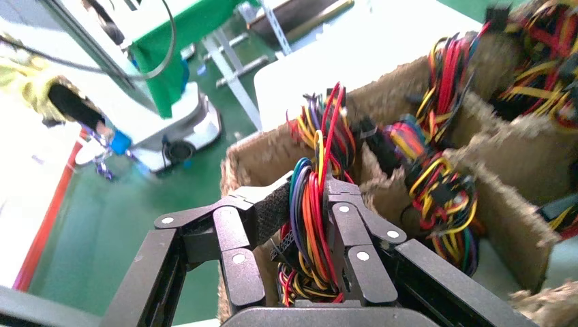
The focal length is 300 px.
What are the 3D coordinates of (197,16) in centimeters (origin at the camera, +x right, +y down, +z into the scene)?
(-37.6, -60.0, 118.2)

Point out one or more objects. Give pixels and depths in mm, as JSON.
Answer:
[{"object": "cardboard box", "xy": [505, 197], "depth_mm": 193}]

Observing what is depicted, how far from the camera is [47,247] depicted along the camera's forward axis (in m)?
1.972

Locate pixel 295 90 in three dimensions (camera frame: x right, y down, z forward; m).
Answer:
(0.011, -0.206, 0.812)

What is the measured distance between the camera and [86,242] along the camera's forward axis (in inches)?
71.40

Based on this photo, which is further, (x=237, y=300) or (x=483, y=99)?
(x=483, y=99)

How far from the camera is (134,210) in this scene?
1818 mm

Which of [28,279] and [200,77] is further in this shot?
[200,77]

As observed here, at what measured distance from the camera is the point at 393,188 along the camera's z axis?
0.723 ft

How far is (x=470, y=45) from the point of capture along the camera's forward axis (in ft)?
0.741

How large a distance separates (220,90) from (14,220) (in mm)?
1592

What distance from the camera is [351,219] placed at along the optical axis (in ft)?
0.350

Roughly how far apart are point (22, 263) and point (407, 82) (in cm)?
237.5

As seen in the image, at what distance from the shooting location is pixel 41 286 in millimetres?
1726

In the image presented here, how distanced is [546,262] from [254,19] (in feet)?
6.656

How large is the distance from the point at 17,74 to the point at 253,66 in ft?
4.714

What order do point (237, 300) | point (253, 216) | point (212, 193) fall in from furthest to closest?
point (212, 193), point (253, 216), point (237, 300)

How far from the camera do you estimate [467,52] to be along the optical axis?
226mm
